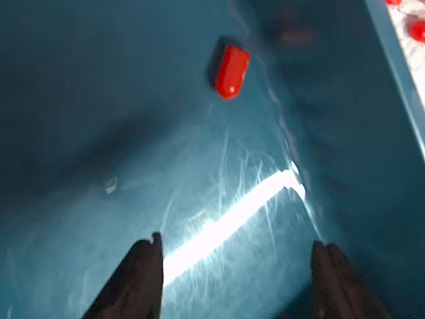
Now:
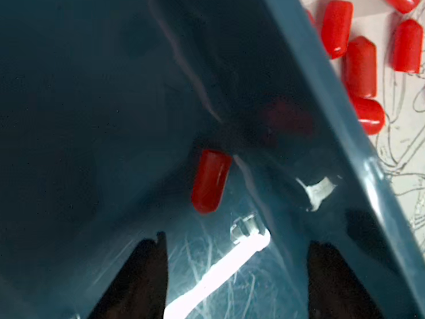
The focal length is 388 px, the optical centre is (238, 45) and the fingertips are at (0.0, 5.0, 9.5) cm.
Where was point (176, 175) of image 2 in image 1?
[204, 64]
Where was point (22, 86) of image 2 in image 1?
out of view
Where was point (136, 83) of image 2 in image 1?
out of view
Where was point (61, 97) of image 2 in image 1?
out of view
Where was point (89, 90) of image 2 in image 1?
out of view
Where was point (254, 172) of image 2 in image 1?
[269, 68]
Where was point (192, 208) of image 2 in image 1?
[217, 94]
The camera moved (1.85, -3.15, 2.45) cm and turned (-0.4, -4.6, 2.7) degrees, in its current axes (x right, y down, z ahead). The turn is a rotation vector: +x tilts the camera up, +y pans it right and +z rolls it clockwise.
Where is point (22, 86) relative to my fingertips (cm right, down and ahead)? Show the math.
In image 1: out of view, so can't triangulate
Depth ≈ 11.0 cm
Right of the camera = (x - centre x) × depth / focal length = (22 - 238) × 11.0 / 388 = -6.1 cm
Down from the camera = (y - centre y) × depth / focal length = (86 - 45) × 11.0 / 388 = 1.2 cm
From the fingertips = (right, down, depth) - fingertips = (-6.1, 1.2, 11.0) - (0.0, 5.0, 9.5) = (-6.1, -3.8, 1.5) cm
Would the fingertips close on that exact spot? no
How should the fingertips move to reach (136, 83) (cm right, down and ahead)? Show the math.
In image 1: out of view, so can't triangulate
Depth ≈ 11.9 cm
Right of the camera = (x - centre x) × depth / focal length = (136 - 238) × 11.9 / 388 = -3.1 cm
Down from the camera = (y - centre y) × depth / focal length = (83 - 45) × 11.9 / 388 = 1.2 cm
From the fingertips = (right, down, depth) - fingertips = (-3.1, 1.2, 11.9) - (0.0, 5.0, 9.5) = (-3.1, -3.8, 2.4) cm
Would the fingertips close on that exact spot? no
